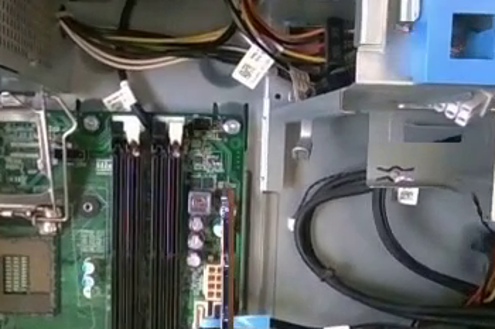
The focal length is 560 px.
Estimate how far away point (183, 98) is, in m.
0.294
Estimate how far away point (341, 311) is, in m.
0.310
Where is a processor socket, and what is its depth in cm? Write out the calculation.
Pixel: (12, 264)
Edges: (17, 237), (17, 312)
Size in pixels = 312 − 237 = 75 px
True size ≈ 4.0 cm
Distance from the camera = focal length × true size / size in pixels = 560 × 4.0 / 75 = 29.9 cm
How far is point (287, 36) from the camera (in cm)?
25.7
